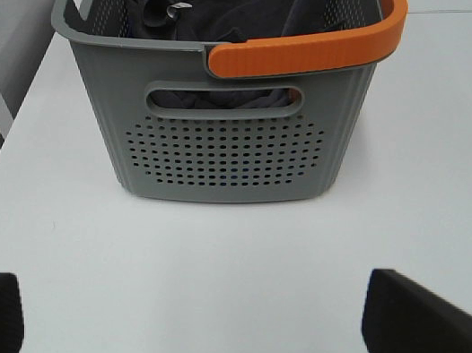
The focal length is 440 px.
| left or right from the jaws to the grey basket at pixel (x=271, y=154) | Right |
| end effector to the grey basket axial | 27 centimetres |
